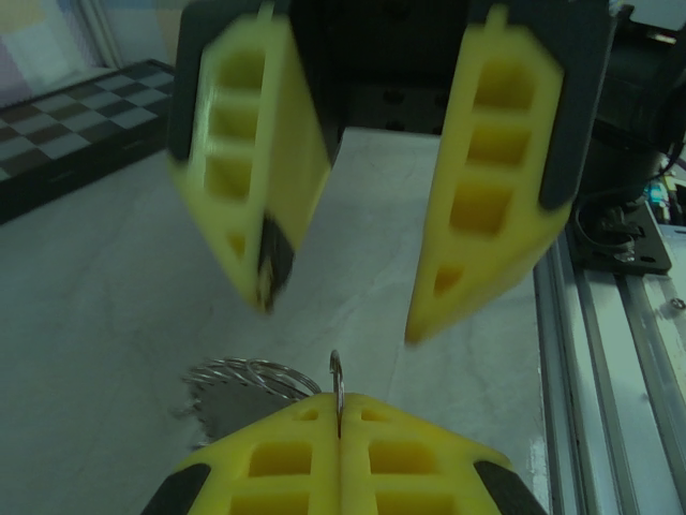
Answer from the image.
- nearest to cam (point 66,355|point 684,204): Point 66,355
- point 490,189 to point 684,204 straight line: 42.4 cm
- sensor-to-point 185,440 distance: 24.7 cm
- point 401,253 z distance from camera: 35.5 cm
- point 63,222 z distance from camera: 40.6 cm
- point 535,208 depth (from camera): 7.7 cm
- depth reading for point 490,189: 7.9 cm
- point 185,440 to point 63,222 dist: 27.7 cm
